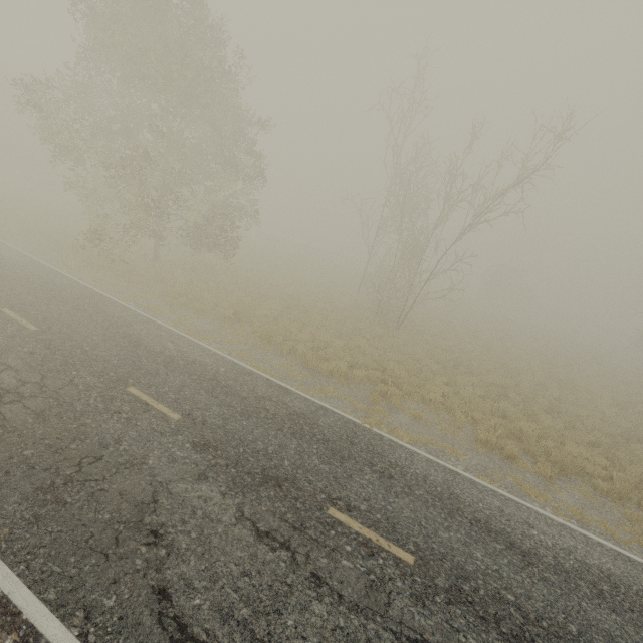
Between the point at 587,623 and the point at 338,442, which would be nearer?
the point at 587,623

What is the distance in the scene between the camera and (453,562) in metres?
6.16

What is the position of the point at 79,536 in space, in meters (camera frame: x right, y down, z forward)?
(-3.71, 3.30, 4.94)

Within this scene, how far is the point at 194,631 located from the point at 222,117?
76.6 ft

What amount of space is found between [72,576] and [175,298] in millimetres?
12880

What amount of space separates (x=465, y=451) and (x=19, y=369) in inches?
497

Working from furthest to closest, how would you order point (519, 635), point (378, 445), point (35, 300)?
point (35, 300) → point (378, 445) → point (519, 635)

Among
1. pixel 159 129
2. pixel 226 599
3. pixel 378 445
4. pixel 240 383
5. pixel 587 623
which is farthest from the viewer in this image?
pixel 159 129

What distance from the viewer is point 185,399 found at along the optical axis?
851 cm

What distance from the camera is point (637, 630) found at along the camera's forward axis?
588 centimetres

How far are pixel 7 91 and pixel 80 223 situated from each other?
34.8 m

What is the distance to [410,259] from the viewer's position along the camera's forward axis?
62.1ft

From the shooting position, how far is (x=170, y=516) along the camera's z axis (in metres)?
5.54

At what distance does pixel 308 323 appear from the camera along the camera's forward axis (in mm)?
16969

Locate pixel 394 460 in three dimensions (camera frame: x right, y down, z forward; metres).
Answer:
(1.94, 3.71, 8.56)

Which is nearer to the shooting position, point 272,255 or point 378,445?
point 378,445

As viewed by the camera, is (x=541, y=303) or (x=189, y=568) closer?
(x=189, y=568)

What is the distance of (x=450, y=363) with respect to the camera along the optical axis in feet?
57.5

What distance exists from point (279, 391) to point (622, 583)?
9084 mm

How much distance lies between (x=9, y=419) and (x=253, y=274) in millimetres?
18036

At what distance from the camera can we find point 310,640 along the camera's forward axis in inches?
176

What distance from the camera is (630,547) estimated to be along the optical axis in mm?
8195
